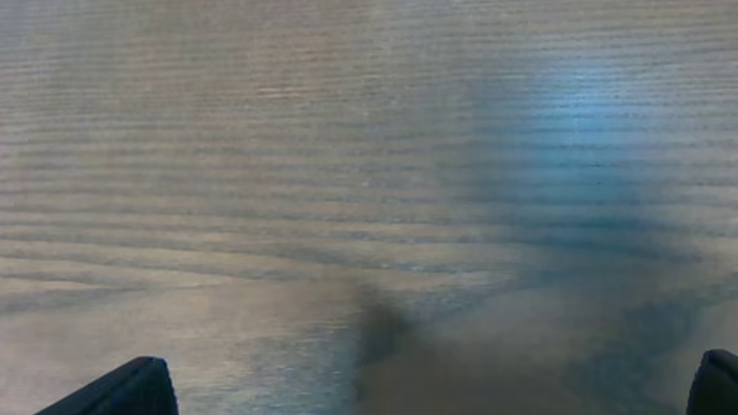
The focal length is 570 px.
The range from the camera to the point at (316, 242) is 198 mm.
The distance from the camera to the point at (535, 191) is 190 mm.
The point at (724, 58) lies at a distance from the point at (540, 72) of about 69 mm.
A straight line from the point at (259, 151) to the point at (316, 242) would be 46 mm long.
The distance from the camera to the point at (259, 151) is 219 mm.
